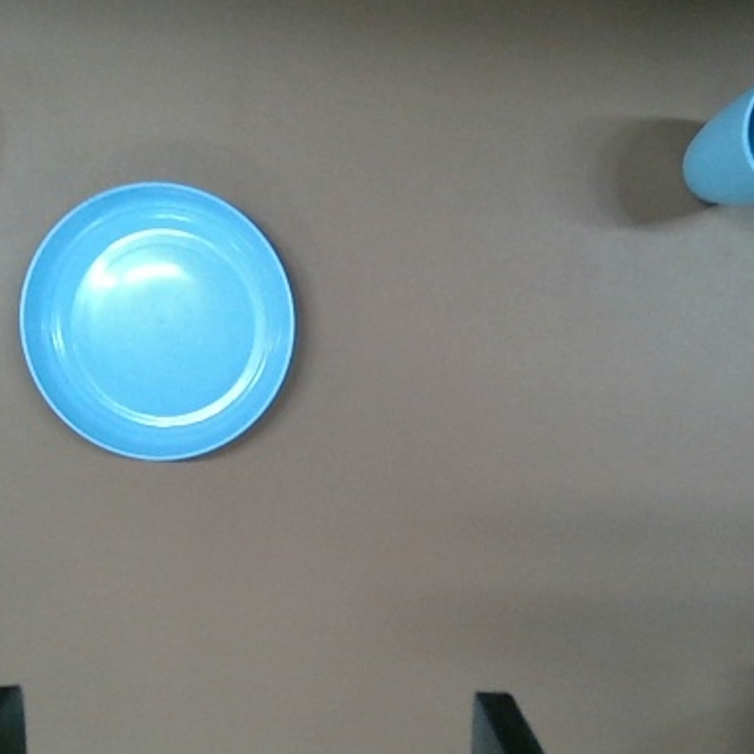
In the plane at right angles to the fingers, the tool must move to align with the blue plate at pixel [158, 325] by ninety-five millimetres to the left and ninety-one millimetres up.
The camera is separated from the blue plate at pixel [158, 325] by five hundred sixty-five millimetres.
